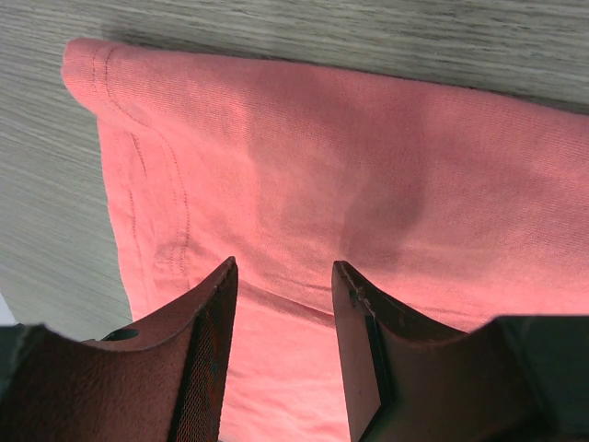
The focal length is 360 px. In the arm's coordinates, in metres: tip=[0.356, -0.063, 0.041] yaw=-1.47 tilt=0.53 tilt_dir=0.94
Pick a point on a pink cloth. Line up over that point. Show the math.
Pink cloth: at (289, 168)
Going straight down, the gripper lands at: (307, 238)
Offset right in the image ≈ -0.006 m
Offset up in the image ≈ 0.036 m
Image right, in the arm's axes = (cos(yaw), sin(yaw)) = (cos(-1.47), sin(-1.47)) = (0.101, -0.995)
Image up, in the arm's axes = (-sin(yaw), cos(yaw)) = (0.995, 0.101)
Move = offset right × image right + offset up × image up = -0.006 × (0.101, -0.995) + 0.036 × (0.995, 0.101) = (0.035, 0.010) m
Target = tip + move = (0.356, -0.063) + (0.035, 0.010) = (0.391, -0.053) m
Length of the move = √(0.035² + 0.010²) = 0.036 m
Lined up before the move (within 0.02 m)? 0.036 ≥ 0.02, so no
